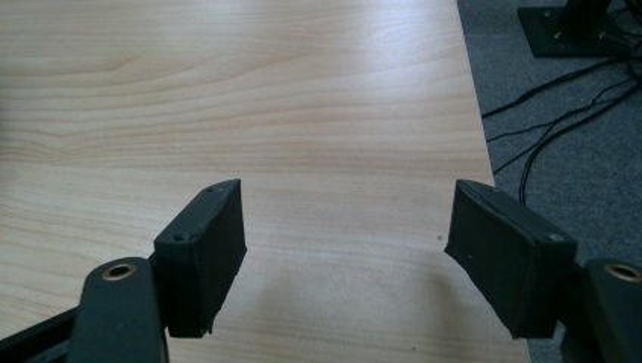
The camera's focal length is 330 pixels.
Prompt: Between the surface at (155, 123) and the surface at (551, 20), how much farther out is the latter? Measure in inches. Number only.
Response: 42.4

Prompt: How far into the scene is the surface at (129, 279), counting from the camera? Measure in inches. Number only.
Response: 2.5

Prompt: Let me know whether the surface at (417, 254) is farther from the camera than 6.9 in. (yes/no)
Response: No.

Prompt: Can you see whether the surface at (523, 80) or the surface at (539, 200) is farther from the camera?
Response: surface at (523, 80)

Prompt: From the camera's point of view, is the surface at (560, 265) more than 1 in away? (yes/no)
Response: Yes.

Prompt: I'm wondering how far the surface at (523, 80) is from the surface at (551, 20). Measure in inches. Number only.
Response: 13.9

